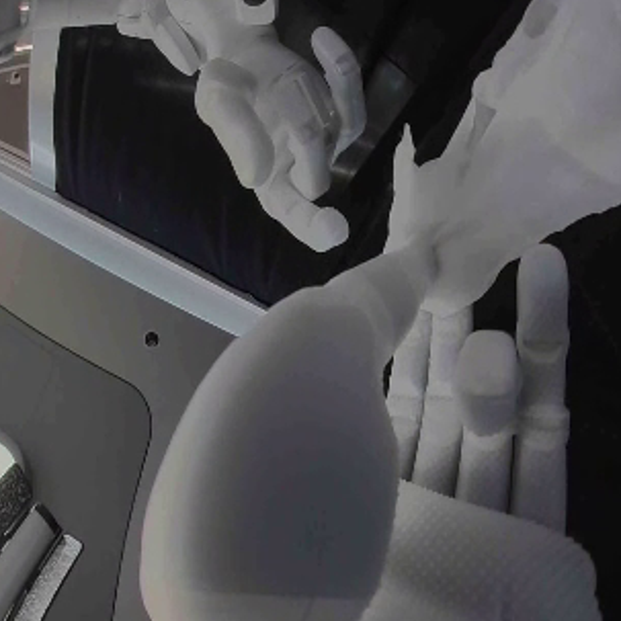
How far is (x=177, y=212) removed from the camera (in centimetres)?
134.4

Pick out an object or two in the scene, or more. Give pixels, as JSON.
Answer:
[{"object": "mask", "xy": [578, 123]}]

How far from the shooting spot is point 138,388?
44.92 inches

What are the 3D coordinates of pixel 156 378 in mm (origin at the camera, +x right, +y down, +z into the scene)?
(-724, 232, 1198)

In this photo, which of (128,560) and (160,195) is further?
(160,195)

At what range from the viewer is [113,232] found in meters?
1.384

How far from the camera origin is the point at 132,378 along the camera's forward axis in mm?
1145

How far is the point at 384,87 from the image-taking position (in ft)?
3.132

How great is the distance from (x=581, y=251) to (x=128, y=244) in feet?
6.143

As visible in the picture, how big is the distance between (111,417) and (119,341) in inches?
11.42

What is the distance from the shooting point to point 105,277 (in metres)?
1.262

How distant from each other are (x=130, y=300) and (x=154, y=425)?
52.5 cm

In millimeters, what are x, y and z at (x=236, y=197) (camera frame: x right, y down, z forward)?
(-357, -432, 1296)

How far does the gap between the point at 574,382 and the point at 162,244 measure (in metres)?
1.775

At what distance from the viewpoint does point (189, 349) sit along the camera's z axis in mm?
1321

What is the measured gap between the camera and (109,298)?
123.2cm

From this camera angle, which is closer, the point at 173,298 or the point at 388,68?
the point at 388,68

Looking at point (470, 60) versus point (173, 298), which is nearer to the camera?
point (470, 60)
